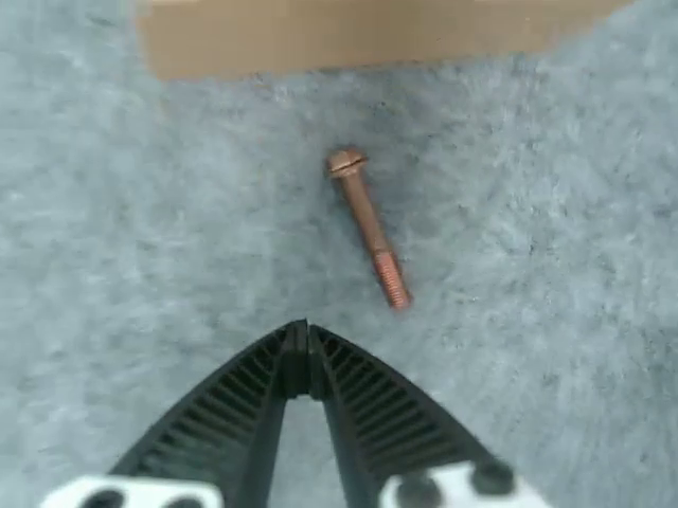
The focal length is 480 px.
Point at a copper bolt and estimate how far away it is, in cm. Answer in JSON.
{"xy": [368, 227], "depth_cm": 21.1}
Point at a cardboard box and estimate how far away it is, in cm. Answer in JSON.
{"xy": [360, 32], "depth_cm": 18.6}
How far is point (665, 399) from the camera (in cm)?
26.5
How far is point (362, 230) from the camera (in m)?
0.21
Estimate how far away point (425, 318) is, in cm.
22.6
